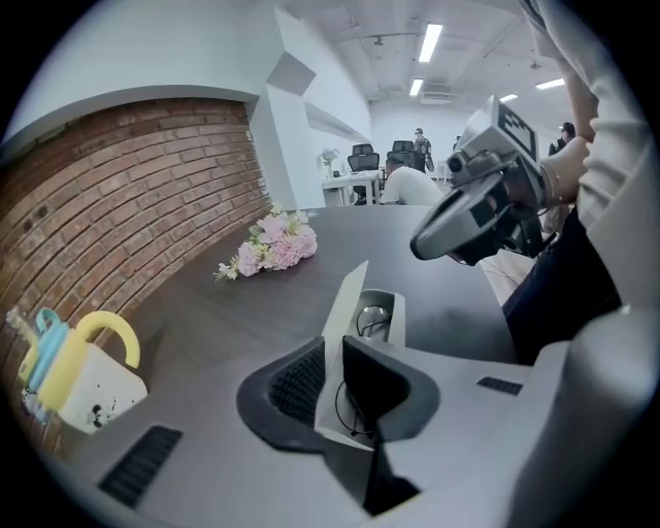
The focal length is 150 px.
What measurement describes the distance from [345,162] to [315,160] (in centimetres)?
157.8

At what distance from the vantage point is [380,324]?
0.167 meters

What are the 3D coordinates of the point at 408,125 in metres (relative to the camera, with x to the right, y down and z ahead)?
(2.425, -4.274, 3.595)

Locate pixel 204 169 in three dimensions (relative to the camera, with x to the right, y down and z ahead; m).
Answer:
(-0.581, -0.429, 0.537)

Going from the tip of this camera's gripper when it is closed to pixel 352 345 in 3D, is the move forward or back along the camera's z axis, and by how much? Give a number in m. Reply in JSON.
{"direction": "back", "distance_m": 0.018}

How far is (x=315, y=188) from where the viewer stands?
1121 mm

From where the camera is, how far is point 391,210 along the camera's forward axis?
47.4 cm

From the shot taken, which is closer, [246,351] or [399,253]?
[246,351]

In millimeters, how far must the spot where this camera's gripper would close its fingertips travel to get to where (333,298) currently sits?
110

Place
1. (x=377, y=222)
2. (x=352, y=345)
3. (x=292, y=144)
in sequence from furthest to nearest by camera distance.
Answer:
(x=292, y=144), (x=377, y=222), (x=352, y=345)

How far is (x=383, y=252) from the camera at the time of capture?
0.293 metres

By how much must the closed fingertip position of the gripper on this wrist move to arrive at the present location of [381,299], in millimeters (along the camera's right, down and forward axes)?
(53, -8, 72)

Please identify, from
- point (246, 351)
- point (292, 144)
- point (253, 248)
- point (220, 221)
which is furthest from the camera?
point (292, 144)

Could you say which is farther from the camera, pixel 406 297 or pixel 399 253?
pixel 399 253

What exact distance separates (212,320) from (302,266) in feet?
0.611

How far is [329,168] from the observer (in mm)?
1555

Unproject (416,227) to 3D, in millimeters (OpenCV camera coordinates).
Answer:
(213, -88, 356)

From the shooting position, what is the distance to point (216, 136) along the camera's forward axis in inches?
21.18

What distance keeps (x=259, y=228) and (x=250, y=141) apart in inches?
34.93

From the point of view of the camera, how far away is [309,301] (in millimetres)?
222

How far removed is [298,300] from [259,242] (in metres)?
0.132

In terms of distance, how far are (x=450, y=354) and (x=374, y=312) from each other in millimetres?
95

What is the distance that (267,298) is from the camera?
0.240 meters

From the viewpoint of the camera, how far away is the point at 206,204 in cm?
58.3

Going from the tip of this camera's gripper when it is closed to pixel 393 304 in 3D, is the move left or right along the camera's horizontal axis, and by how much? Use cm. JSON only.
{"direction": "right", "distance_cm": 6.5}

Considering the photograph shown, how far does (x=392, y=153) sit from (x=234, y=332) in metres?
2.752

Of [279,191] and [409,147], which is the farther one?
[409,147]
